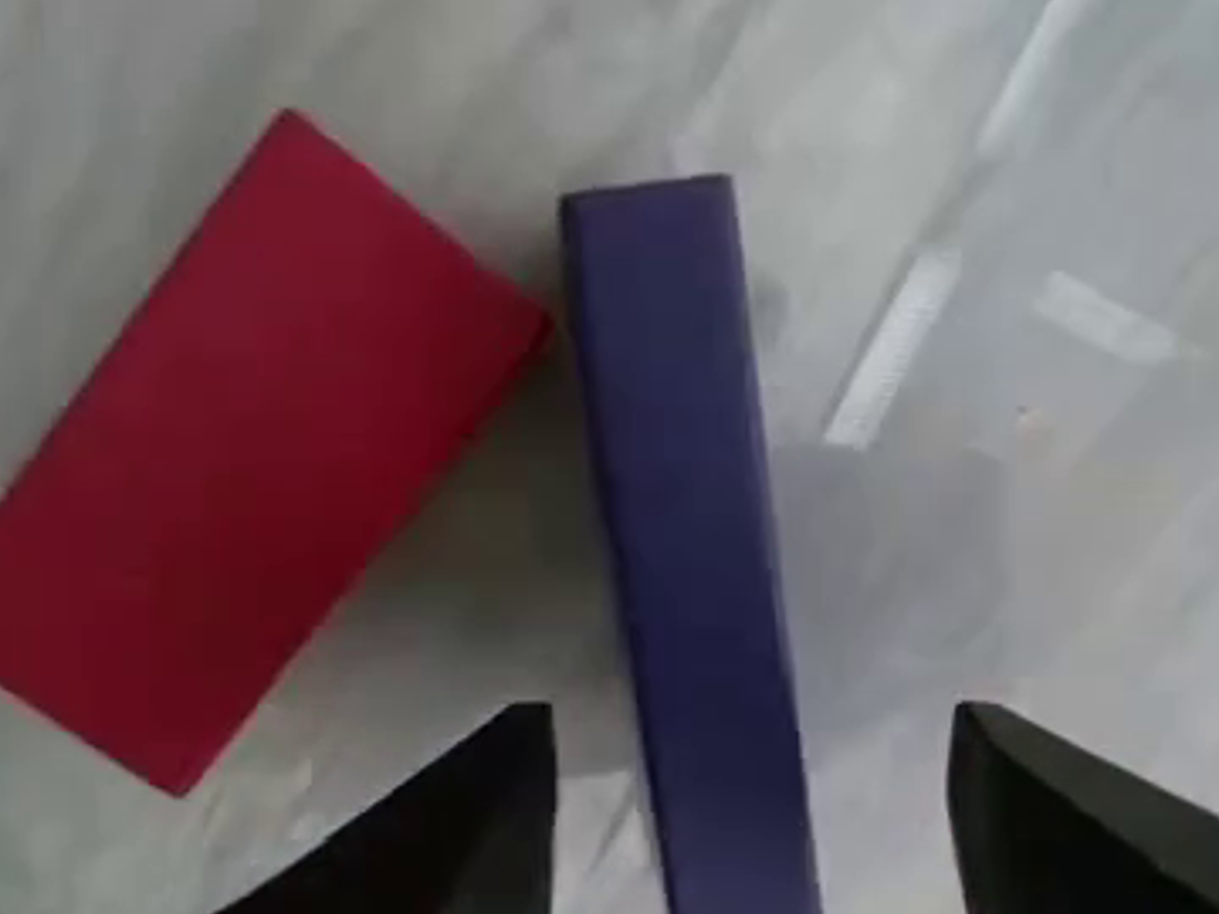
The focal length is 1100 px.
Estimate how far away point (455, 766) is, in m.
0.091
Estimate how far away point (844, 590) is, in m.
0.127
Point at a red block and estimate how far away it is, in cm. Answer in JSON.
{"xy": [231, 482], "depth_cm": 10.3}
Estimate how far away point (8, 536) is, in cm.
10.1
